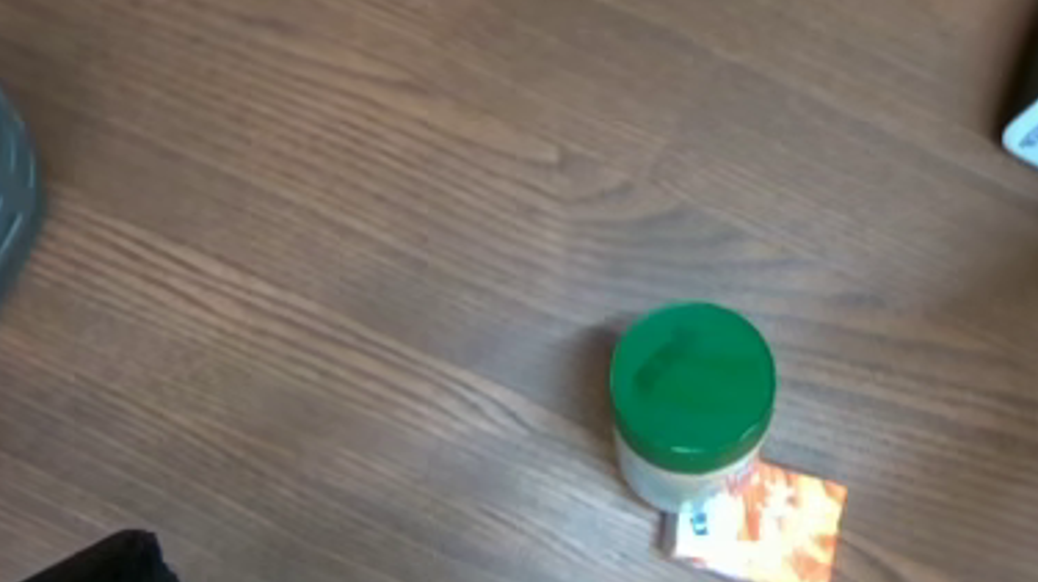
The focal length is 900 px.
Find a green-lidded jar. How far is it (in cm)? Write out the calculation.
Location: (694, 362)
Endpoints: (692, 304), (692, 497)
Size in pixels = 497 - 304 = 193 px
Physical size ≈ 7.9 cm
Distance from the camera = focal length * physical size / size in pixels = 900 * 7.9 / 193 = 36.8 cm
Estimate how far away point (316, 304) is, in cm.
42.1
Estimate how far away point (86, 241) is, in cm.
41.0
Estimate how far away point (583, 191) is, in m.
0.457
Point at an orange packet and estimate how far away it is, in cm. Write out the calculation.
Location: (755, 530)
Endpoints: (693, 504), (836, 545)
Size in pixels = sqrt((836 - 693)^2 + (545 - 504)^2) = 149 px
Physical size ≈ 6.9 cm
Distance from the camera = focal length * physical size / size in pixels = 900 * 6.9 / 149 = 41.7 cm
